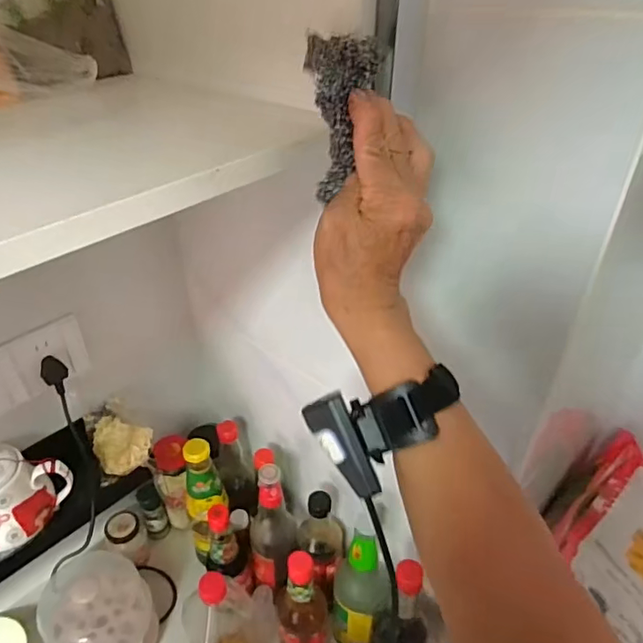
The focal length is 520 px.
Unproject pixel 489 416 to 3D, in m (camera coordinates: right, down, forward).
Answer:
(0.148, 0.086, 0.480)

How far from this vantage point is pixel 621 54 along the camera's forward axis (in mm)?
350

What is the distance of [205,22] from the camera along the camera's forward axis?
552 millimetres

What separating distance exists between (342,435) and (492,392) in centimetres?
18.8

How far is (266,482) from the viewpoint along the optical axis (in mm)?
664

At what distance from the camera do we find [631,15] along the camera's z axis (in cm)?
34.5

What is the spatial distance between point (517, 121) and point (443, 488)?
0.874ft

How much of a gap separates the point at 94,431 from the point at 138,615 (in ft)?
0.918

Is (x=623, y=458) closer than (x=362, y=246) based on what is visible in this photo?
No

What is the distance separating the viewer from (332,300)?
328 mm

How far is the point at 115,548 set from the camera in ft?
2.608

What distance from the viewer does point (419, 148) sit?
1.124 feet

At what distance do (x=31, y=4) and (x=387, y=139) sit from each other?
0.396 m

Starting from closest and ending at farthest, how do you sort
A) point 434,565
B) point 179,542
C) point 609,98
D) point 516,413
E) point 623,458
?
point 434,565 < point 609,98 < point 516,413 < point 623,458 < point 179,542

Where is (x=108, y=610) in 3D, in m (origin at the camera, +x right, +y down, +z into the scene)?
(-0.317, 0.430, 0.730)

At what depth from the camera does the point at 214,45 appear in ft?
1.833

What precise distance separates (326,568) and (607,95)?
63.1cm

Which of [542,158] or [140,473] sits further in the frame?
[140,473]

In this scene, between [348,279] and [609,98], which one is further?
[609,98]

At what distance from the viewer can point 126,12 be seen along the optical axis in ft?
1.770

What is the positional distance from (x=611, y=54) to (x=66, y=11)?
0.465 metres

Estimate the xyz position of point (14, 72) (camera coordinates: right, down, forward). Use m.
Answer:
(-0.279, -0.225, 0.457)

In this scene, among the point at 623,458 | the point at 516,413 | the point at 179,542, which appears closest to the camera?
the point at 516,413
